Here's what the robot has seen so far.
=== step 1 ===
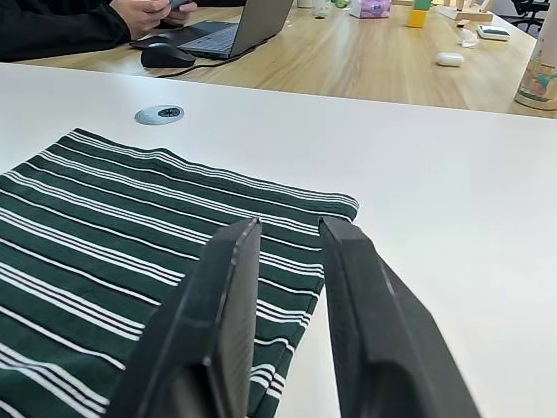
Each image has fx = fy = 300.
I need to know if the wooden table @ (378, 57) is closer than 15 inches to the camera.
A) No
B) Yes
A

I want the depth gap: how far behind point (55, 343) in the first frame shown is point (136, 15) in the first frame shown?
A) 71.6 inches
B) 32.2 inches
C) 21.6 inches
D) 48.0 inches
C

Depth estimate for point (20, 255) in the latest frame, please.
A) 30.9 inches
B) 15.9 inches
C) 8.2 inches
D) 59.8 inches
C

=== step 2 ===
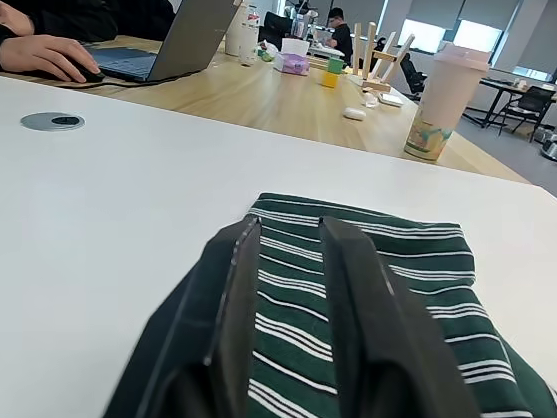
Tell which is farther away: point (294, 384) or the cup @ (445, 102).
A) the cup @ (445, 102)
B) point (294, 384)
A

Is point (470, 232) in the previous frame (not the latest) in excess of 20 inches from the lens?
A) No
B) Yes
A

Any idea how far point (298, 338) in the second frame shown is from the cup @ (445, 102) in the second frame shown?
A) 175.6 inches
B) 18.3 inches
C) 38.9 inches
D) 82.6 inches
B

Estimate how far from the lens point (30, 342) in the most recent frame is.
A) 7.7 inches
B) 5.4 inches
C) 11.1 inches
B

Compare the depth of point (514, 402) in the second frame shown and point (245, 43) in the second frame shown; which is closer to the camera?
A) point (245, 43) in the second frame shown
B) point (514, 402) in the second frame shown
B

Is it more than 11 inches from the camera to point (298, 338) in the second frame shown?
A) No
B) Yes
A

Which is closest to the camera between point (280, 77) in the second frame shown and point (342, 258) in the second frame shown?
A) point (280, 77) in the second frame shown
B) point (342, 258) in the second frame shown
B

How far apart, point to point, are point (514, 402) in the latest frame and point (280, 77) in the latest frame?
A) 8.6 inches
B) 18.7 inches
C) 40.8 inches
C

